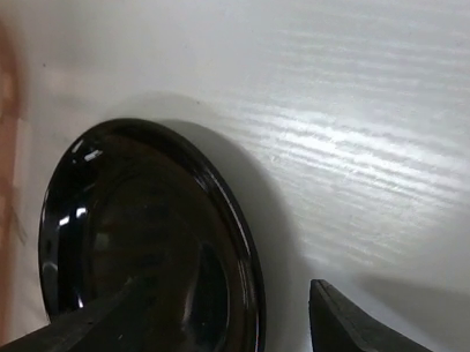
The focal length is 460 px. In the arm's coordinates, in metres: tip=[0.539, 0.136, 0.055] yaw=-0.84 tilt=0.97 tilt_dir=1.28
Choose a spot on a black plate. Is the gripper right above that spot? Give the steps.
Black plate: pixel (139, 207)
Spot straight below the gripper: (261, 278)
Gap right in the picture ~ -0.071 m
Gap up in the picture ~ 0.023 m
Picture right, in the arm's axes = (cos(yaw), sin(yaw)) = (cos(-0.84), sin(-0.84)) = (0.667, -0.745)
Picture up, in the arm's axes = (-sin(yaw), cos(yaw)) = (0.745, 0.667)
Move = gap right * picture right + gap up * picture up = -0.071 * (0.667, -0.745) + 0.023 * (0.745, 0.667) = (-0.030, 0.068) m
New position = tip + move = (0.539, 0.136) + (-0.030, 0.068) = (0.509, 0.204) m
Length of the move = sqrt((-0.030)**2 + 0.068**2) = 0.074 m
Lined up (within 0.02 m)? 0.074 >= 0.02, so no
